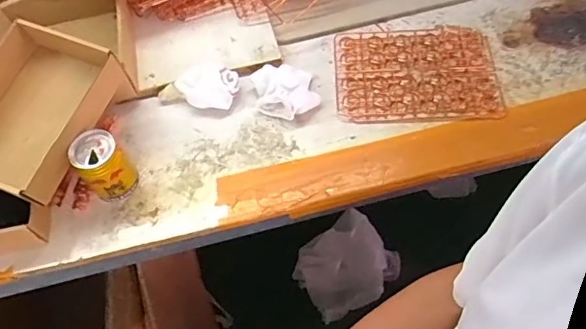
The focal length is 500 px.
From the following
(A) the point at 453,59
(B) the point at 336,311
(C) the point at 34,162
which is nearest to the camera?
(C) the point at 34,162

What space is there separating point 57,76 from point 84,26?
14.4 centimetres

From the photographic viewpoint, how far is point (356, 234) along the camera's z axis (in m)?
1.204

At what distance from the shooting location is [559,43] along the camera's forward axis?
75.3 centimetres

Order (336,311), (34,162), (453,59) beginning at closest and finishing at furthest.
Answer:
(34,162)
(453,59)
(336,311)

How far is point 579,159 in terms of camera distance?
301 mm

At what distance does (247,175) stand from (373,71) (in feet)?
0.821

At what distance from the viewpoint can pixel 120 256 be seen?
0.661m

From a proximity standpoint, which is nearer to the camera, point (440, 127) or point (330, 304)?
point (440, 127)

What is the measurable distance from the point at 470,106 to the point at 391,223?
55.2cm

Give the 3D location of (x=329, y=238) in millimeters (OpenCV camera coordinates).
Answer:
(90, 183, 1222)

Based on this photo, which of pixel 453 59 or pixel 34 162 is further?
pixel 453 59

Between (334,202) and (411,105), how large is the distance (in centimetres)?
18.4

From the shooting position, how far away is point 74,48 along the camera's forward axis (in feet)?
2.189

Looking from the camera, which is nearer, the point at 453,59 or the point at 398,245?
the point at 453,59

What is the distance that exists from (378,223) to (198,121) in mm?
628

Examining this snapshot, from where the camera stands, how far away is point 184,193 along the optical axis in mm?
680

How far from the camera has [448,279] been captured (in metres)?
0.521

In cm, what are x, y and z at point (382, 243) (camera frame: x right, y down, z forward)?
(21.5, 18.8, 118.7)

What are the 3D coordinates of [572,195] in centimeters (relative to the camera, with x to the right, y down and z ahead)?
(16.8, 1.9, 29.9)

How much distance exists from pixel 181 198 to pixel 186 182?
0.025m

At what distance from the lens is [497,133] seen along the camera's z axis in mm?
689

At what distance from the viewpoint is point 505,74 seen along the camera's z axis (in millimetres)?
733
